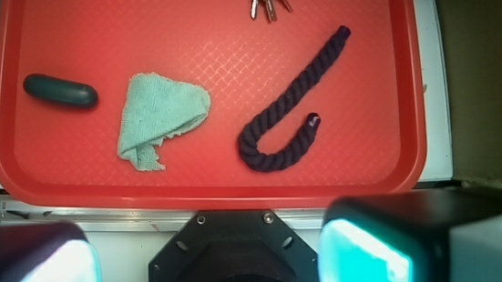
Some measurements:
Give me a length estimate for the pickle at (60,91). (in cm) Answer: roughly 7.3 cm
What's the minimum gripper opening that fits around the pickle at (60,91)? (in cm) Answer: roughly 2.2 cm
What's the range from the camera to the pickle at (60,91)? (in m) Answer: roughly 0.274 m
